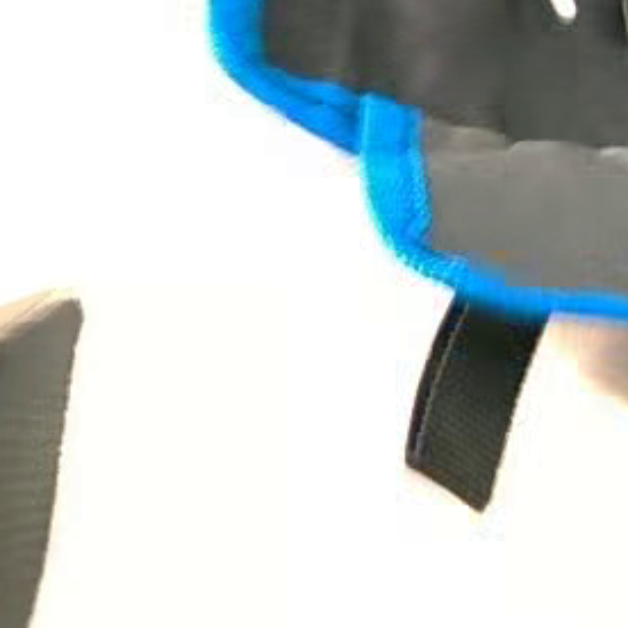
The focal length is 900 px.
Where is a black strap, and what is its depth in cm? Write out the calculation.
Location: (476, 367)
Endpoints: (420, 387), (511, 416)
Apparent size = sqrt((511 - 420)^2 + (416 - 387)^2) = 96 px
Actual size ≈ 1.5 cm
Distance = focal length * actual size / apparent size = 900 * 1.5 / 96 = 14.1 cm
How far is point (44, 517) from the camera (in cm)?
8.8
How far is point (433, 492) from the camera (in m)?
0.132
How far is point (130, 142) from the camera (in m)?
0.161
